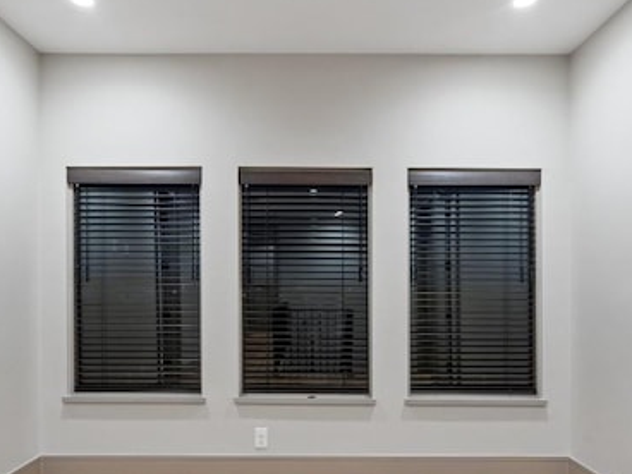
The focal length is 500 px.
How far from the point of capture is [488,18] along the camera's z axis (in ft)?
9.33

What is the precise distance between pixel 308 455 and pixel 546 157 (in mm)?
2394

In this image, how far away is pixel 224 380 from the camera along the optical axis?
3.04 metres

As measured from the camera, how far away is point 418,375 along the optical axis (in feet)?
10.2

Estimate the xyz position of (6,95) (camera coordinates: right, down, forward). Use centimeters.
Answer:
(-174, -78, 286)

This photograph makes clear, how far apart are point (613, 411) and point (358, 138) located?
2.13 m

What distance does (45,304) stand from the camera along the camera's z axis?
3.08 meters

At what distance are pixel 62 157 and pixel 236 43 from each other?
4.23 feet

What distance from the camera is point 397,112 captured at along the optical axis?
323cm

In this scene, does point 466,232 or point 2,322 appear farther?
point 466,232

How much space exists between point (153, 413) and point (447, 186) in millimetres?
2337

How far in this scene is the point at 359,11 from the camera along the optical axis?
2.77 m

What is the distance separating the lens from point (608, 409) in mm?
2682

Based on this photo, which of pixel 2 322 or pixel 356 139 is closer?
pixel 2 322

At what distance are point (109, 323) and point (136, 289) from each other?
282mm

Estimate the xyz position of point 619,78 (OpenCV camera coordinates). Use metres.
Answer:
(1.60, -0.82, 2.77)

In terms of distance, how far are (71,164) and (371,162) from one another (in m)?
1.89

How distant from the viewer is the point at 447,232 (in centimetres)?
325

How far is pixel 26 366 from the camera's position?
2.90m

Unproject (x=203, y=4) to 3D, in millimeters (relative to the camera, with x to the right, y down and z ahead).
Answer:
(-580, -1181, 2693)
